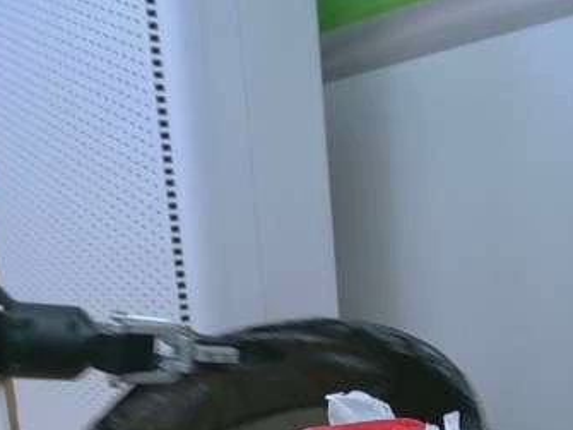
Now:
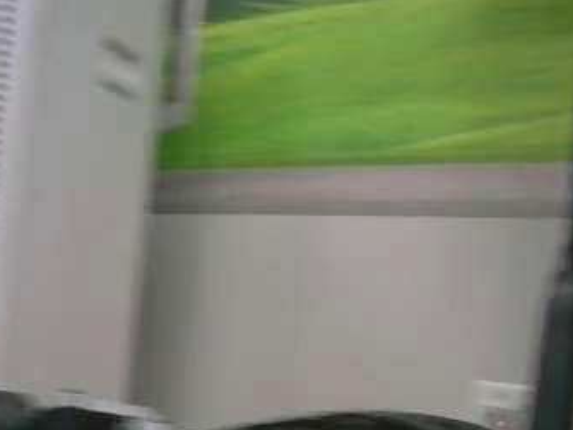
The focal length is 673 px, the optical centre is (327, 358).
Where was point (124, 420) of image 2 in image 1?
moved
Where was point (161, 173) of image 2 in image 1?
[327, 35]
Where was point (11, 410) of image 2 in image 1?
moved
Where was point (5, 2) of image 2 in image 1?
out of view
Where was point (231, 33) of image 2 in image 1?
out of view
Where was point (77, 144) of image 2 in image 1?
[243, 12]
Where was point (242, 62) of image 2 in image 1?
out of view
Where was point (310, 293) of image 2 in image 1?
[523, 129]
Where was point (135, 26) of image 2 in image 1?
out of view
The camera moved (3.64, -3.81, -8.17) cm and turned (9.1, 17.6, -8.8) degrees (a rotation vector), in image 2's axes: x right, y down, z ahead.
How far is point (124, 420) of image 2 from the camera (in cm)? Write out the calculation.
Match in image 1: it moved, so can't triangulate
Estimated depth ≈ 30.3 cm
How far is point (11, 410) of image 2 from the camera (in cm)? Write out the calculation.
Match in image 1: it moved, so can't triangulate
Estimated depth ≈ 30.1 cm
